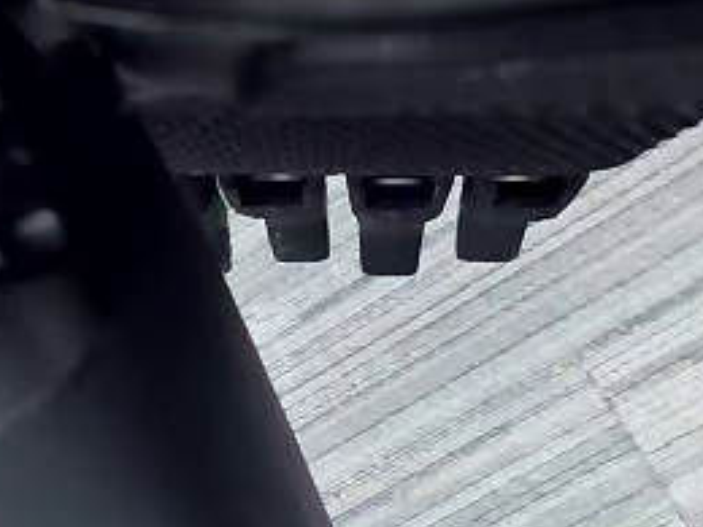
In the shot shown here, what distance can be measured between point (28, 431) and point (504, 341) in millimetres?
571

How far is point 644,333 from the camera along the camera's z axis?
580mm

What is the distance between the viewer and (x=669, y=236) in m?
0.592

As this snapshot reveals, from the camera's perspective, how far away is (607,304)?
0.592m

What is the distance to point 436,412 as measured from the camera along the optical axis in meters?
0.604

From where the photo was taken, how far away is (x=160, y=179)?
0.062 m

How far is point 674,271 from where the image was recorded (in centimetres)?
58.5

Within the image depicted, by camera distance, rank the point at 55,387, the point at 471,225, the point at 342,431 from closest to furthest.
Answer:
the point at 55,387
the point at 471,225
the point at 342,431

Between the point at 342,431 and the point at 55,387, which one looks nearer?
the point at 55,387

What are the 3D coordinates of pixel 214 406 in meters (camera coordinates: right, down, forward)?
(-0.010, 0.011, 0.061)

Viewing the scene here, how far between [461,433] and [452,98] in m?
0.552

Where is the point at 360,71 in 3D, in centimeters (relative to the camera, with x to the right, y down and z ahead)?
(0.1, -1.4, 6.3)

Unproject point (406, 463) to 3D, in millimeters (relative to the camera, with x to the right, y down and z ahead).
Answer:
(41, 150, 600)

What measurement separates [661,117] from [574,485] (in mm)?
539

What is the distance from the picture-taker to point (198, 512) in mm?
59

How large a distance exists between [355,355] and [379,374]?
25 millimetres

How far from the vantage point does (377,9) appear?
0.059 metres

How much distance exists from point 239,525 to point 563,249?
22.51 inches

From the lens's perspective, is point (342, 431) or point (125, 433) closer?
point (125, 433)

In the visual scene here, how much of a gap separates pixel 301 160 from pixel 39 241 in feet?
0.114

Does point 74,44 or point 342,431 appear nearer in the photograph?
point 74,44

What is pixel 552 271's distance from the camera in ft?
1.990

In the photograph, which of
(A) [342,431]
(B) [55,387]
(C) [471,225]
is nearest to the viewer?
(B) [55,387]
